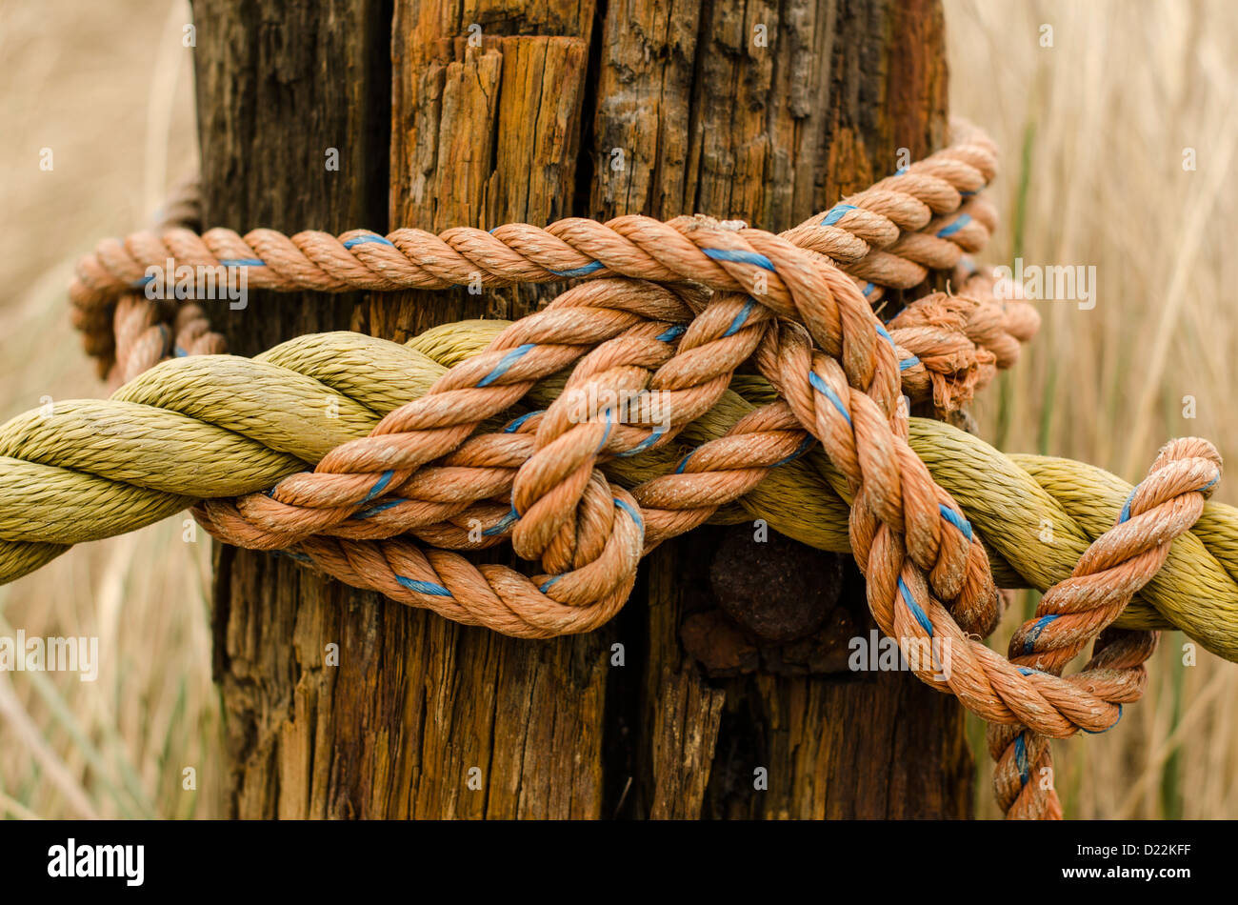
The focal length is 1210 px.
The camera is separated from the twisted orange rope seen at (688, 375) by 12.7 in.
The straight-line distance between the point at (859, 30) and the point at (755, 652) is 7.7 in.
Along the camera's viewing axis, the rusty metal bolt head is 13.8 in out.
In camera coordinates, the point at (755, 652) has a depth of 14.2 in.
